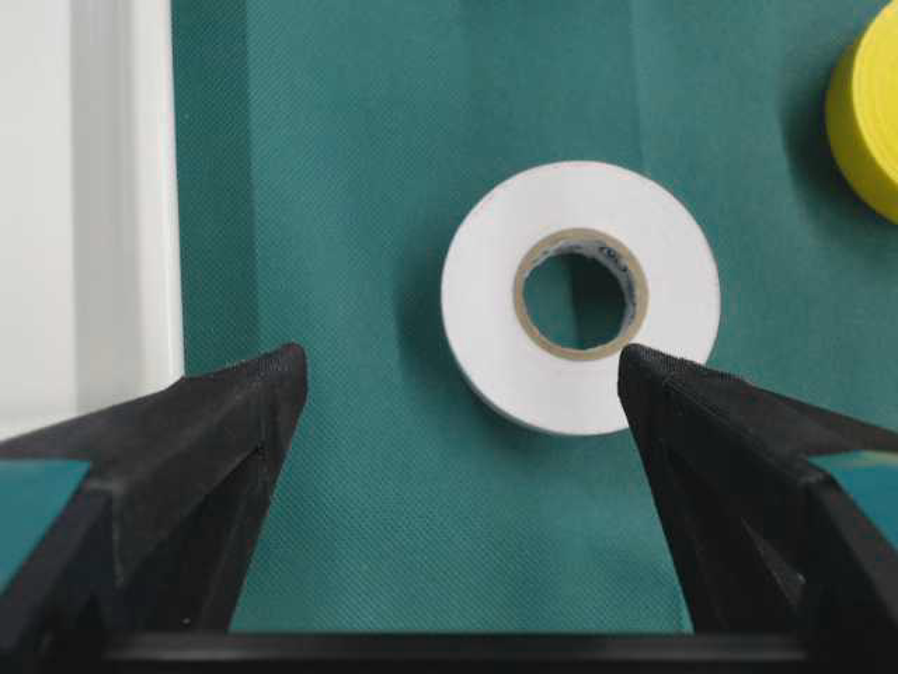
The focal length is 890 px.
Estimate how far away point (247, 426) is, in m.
0.136
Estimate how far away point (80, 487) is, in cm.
9.6
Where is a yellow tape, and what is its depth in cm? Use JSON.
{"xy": [862, 98], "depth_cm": 25.1}
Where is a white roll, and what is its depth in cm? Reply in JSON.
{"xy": [594, 209], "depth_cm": 24.5}
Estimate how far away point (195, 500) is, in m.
0.117
